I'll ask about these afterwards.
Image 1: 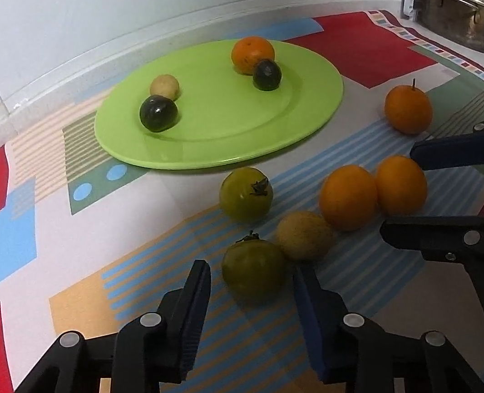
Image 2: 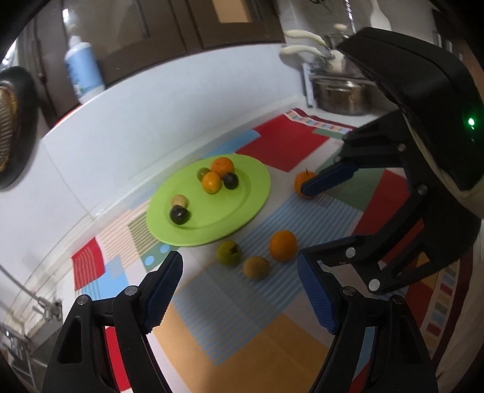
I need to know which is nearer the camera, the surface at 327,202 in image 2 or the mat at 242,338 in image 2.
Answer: It's the mat at 242,338 in image 2.
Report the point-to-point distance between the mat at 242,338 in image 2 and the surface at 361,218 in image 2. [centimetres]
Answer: 20.3 centimetres or so.
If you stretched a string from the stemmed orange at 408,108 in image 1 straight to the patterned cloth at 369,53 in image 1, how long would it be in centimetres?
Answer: My estimate is 17.6 centimetres.
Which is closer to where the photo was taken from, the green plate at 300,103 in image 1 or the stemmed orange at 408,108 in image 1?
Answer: Closer: the stemmed orange
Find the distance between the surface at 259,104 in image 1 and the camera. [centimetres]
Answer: 22.1 centimetres, roughly.
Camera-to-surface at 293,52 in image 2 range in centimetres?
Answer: Maybe 38.7 centimetres.
